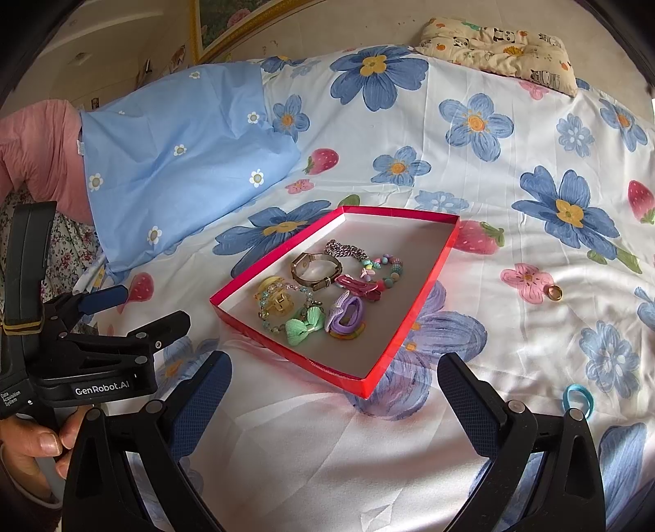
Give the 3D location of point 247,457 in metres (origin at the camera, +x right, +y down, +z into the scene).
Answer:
(-0.058, 0.122, 0.134)

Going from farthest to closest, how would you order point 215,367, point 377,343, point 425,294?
point 425,294 > point 377,343 > point 215,367

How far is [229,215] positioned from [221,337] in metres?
0.438

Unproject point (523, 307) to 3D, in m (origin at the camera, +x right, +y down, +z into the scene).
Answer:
(0.220, 0.032, 0.228)

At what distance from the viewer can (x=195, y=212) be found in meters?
0.544

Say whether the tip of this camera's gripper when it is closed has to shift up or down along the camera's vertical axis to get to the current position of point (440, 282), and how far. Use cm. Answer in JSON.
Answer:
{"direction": "up", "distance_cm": 3.5}

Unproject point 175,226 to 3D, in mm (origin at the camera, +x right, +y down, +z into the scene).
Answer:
(-374, -129, 509)

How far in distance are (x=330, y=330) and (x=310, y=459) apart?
0.120 metres

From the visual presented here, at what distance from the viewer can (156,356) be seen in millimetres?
272

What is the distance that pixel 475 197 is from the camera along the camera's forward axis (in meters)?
0.454

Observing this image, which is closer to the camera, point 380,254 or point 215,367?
point 215,367

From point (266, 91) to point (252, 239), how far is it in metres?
0.659

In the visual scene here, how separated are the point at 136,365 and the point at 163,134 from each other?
0.783 m

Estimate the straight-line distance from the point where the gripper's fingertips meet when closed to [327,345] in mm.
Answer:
95

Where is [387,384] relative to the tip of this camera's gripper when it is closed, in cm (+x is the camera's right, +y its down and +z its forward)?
(4.3, 4.8, 5.9)

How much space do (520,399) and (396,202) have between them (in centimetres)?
44.1

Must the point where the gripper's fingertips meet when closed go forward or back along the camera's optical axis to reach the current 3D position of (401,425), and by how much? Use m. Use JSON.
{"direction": "forward", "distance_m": 0.022}

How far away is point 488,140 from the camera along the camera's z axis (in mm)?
429

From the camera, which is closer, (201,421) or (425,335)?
(201,421)

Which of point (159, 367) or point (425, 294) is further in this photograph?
point (159, 367)

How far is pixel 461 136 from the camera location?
0.460 metres

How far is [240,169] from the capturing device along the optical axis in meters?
0.611

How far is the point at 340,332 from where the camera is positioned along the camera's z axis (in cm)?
21.9

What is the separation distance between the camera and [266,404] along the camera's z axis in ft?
0.562

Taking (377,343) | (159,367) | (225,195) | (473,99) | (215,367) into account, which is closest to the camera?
(215,367)

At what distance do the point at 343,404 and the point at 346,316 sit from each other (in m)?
0.091

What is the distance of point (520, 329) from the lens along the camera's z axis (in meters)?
0.201
